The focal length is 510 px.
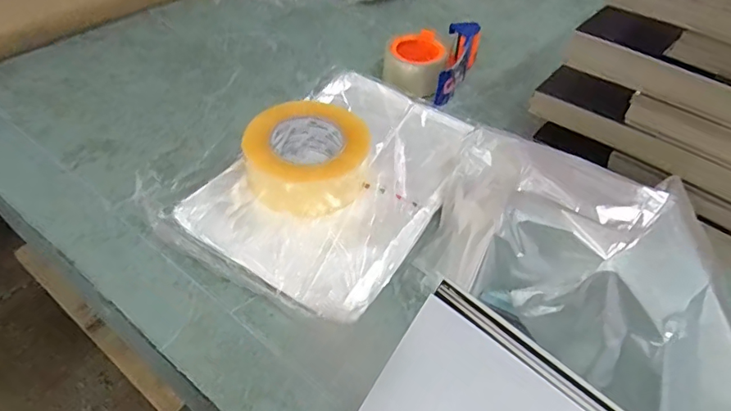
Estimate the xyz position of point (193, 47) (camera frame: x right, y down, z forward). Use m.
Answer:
(-0.262, -0.242, 0.771)

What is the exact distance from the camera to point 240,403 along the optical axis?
16.11 inches

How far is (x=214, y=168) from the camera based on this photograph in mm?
574

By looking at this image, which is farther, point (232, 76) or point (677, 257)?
point (232, 76)

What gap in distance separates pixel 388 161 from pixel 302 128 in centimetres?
10.8

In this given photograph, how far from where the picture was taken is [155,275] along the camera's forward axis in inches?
19.21

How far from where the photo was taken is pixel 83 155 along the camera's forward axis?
59.7cm

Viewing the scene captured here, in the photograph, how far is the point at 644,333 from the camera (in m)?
0.375

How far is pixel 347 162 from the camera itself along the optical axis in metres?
0.535

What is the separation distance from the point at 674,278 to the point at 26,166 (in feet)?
2.179

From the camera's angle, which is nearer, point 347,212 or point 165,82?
point 347,212

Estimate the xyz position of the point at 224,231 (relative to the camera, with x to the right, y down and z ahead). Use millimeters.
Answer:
(-142, 26, 511)

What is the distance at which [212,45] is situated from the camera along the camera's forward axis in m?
0.776

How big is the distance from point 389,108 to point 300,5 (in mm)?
308

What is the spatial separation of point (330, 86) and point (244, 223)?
0.255m

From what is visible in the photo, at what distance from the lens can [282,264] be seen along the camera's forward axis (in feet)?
1.582

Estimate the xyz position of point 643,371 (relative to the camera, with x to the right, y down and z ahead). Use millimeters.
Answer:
(209, 125, 381)

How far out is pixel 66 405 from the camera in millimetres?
1267

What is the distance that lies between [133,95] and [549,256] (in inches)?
22.29

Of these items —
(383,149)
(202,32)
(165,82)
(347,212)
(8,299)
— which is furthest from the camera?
(8,299)

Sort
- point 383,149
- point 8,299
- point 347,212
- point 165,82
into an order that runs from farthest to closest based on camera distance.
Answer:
point 8,299 → point 165,82 → point 383,149 → point 347,212

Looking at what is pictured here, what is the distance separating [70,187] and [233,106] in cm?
22.1

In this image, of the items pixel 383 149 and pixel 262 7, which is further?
pixel 262 7
